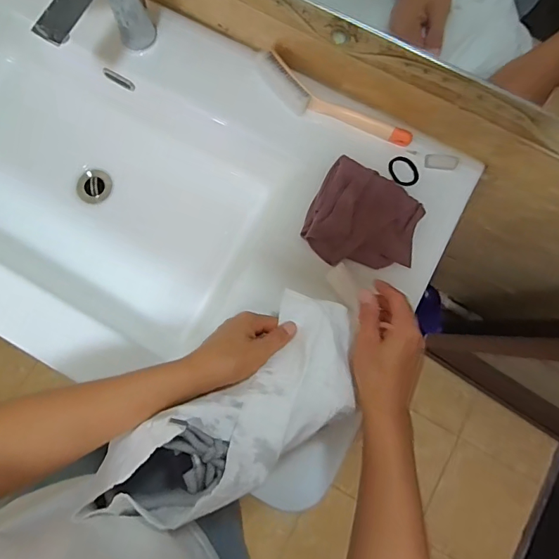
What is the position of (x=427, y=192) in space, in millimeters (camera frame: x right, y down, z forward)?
(192, -120, 587)

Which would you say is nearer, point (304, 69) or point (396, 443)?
point (396, 443)

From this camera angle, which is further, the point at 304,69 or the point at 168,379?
the point at 304,69

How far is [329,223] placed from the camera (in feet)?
1.82

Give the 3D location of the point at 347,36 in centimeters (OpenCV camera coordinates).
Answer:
(7.5, -28.0, 47.8)

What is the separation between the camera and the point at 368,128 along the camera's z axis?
1.885 feet

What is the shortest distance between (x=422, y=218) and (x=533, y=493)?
3.975 ft

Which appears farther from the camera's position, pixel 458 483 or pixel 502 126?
pixel 458 483

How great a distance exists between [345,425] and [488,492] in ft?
3.56

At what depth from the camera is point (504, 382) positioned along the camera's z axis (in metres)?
1.42

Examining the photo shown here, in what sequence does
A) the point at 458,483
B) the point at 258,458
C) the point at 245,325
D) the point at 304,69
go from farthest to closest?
the point at 458,483, the point at 304,69, the point at 245,325, the point at 258,458

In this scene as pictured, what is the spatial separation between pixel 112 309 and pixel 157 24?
17.78 inches

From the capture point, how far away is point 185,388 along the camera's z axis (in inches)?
15.81

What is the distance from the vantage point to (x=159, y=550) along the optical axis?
36.0 centimetres

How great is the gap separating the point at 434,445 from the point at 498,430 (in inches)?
8.10

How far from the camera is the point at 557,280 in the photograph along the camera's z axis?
81.8cm

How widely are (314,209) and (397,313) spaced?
0.592 feet

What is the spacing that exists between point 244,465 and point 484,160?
1.595ft

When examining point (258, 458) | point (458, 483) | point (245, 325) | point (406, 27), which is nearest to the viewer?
point (258, 458)

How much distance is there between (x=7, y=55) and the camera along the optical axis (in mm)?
662

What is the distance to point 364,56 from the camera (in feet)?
1.64

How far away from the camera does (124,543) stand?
0.34m

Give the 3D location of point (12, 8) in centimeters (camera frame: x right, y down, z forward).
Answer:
(-44.5, -45.2, 63.2)
